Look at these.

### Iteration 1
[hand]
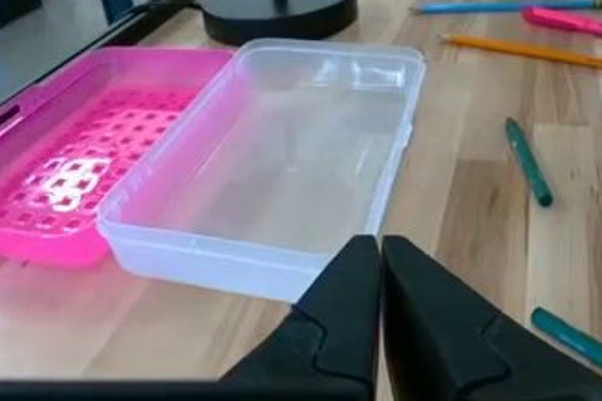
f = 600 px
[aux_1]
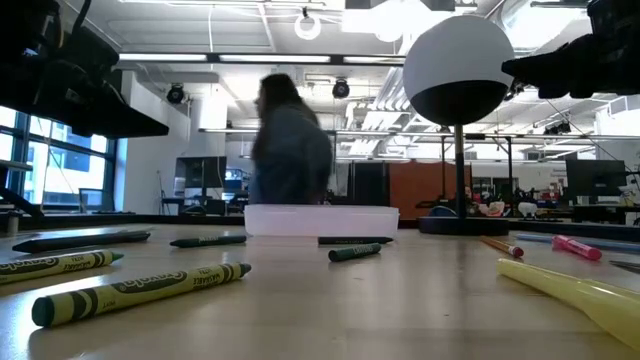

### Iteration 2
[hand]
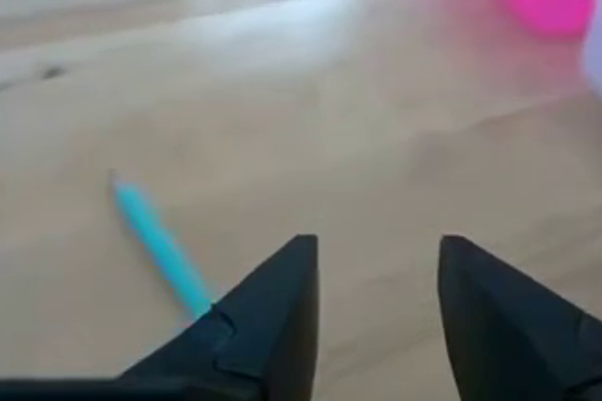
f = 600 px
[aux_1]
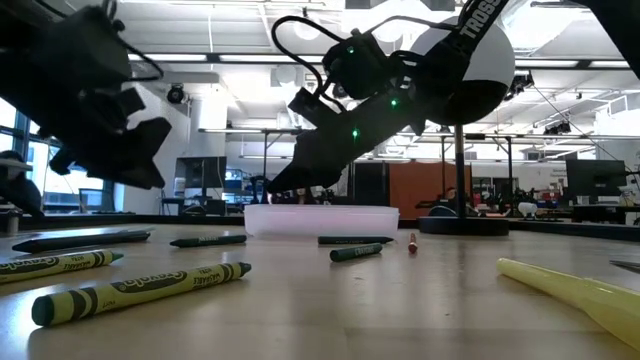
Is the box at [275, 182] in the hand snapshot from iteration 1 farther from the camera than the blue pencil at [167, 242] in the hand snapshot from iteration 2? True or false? true
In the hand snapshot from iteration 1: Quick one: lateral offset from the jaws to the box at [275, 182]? left by 0.044 metres
